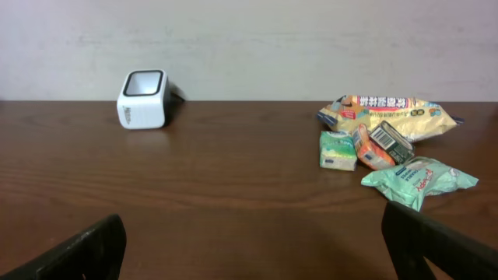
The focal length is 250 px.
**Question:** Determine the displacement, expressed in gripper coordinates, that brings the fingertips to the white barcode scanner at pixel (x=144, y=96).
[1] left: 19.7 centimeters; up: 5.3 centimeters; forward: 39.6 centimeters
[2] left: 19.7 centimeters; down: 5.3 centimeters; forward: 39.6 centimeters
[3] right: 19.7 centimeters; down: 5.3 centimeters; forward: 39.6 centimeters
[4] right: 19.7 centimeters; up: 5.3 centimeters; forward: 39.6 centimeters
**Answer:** 2

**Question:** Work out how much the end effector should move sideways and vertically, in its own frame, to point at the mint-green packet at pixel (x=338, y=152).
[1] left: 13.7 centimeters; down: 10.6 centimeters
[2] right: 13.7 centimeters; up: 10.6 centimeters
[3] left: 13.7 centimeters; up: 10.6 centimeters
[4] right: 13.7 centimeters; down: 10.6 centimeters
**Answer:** 4

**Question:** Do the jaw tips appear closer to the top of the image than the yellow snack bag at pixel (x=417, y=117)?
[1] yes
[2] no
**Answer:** 2

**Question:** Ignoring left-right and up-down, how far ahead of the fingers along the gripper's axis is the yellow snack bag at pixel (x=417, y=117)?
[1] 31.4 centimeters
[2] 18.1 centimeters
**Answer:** 1

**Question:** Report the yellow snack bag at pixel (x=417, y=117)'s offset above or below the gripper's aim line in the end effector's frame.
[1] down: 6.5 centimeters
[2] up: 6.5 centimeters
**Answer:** 1

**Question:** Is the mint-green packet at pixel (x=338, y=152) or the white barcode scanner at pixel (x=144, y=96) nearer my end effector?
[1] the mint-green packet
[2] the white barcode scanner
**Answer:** 1

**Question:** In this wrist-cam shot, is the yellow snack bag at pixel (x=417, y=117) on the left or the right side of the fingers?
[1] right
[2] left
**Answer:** 1

